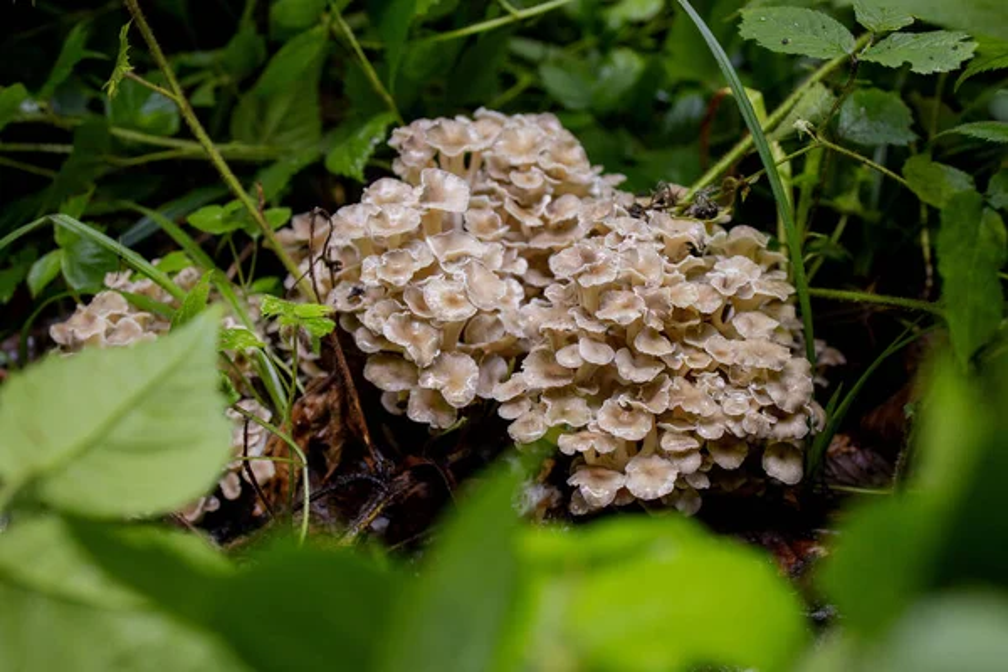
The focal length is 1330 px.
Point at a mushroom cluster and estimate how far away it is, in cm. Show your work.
Location: (568, 311)
Endpoints: (306, 215), (815, 427)
Span in pixels = √((815 − 306)² + (427 − 215)²) = 551 px
Physical span ≈ 29.6 cm
Depth = focal length × physical span / span in pixels = 1330 × 29.6 / 551 = 71.4 cm
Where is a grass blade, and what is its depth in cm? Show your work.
Location: (850, 397)
Endpoints: (805, 469), (913, 325)
Span in pixels = √((913 − 805)² + (469 − 325)²) = 180 px
Physical span ≈ 9.6 cm
Depth = focal length × physical span / span in pixels = 1330 × 9.6 / 180 = 70.9 cm
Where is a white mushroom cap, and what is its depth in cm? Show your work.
Location: (452, 378)
Endpoints: (429, 367), (474, 390)
Span in pixels = √((474 − 429)² + (390 − 367)²) = 51 px
Physical span ≈ 2.7 cm
Depth = focal length × physical span / span in pixels = 1330 × 2.7 / 51 = 70.4 cm
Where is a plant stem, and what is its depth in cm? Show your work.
Location: (148, 138)
Endpoints: (14, 121), (283, 155)
Span in pixels = √((283 − 14)² + (155 − 121)²) = 271 px
Physical span ≈ 18.7 cm
Depth = focal length × physical span / span in pixels = 1330 × 18.7 / 271 = 91.8 cm
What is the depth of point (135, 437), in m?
0.434
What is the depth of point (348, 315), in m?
0.755
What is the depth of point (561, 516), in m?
0.715
